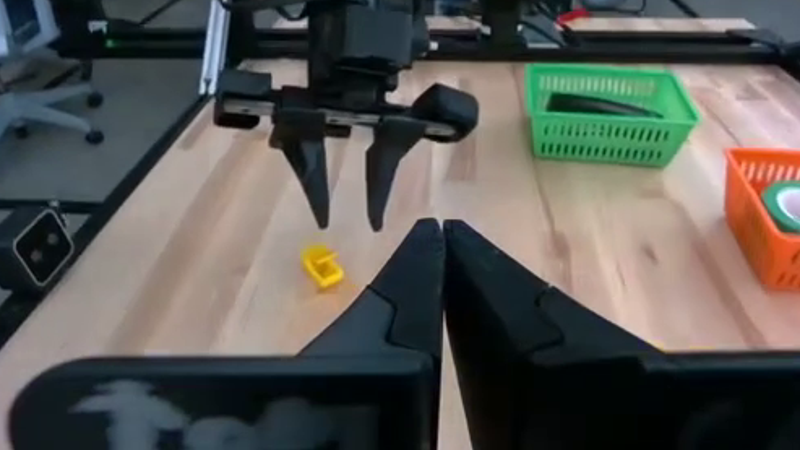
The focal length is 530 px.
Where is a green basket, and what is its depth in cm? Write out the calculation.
Pixel: (572, 137)
Opposite edges: (528, 108), (696, 121)
Apparent span = sqrt((696 - 528)**2 + (121 - 108)**2) = 169 px
Real span ~ 15.0 cm
Distance from the camera = focal length * real span / apparent span = 530 * 15.0 / 169 = 47.0 cm
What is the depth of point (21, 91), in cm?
228.8
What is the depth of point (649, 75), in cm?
54.9
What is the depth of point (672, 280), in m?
0.381
